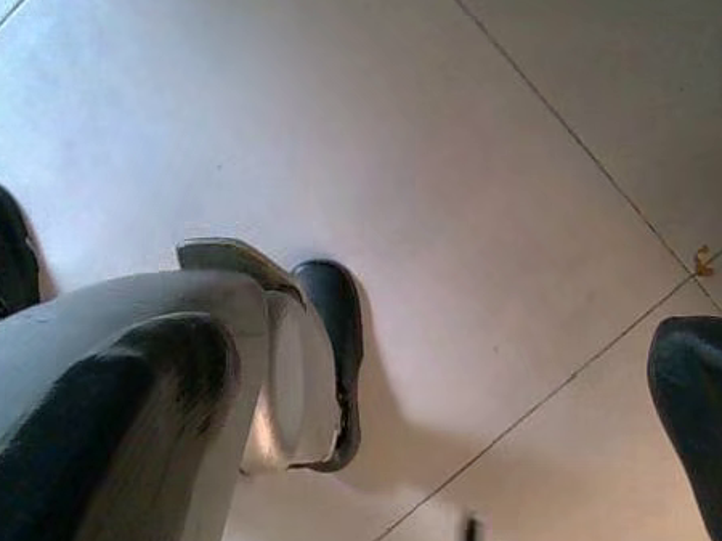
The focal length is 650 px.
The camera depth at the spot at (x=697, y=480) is 3.4 inches.
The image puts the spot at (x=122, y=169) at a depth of 24.3 inches.
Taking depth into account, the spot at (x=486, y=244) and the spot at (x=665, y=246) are 6.7 inches apart.
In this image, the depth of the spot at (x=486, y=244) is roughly 23.7 inches.
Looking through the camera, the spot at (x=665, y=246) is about 23.3 inches away.
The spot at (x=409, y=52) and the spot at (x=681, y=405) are 21.0 inches apart.
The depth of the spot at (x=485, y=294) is 24.0 inches.
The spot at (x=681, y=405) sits 3.5 inches from the camera.
